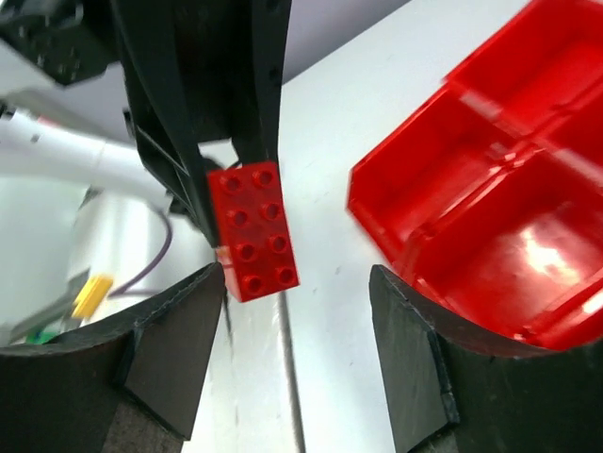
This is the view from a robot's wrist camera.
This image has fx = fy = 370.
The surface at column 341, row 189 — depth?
52.2cm.
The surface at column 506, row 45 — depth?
38.5cm.
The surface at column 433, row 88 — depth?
49.8cm.
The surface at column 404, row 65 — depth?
54.2cm.
